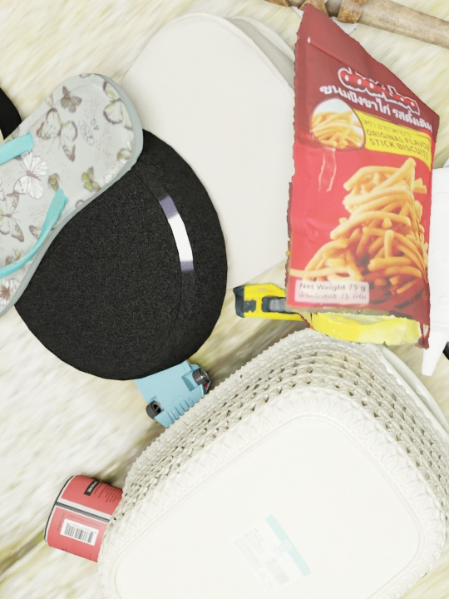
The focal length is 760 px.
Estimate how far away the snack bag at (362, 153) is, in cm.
51.1
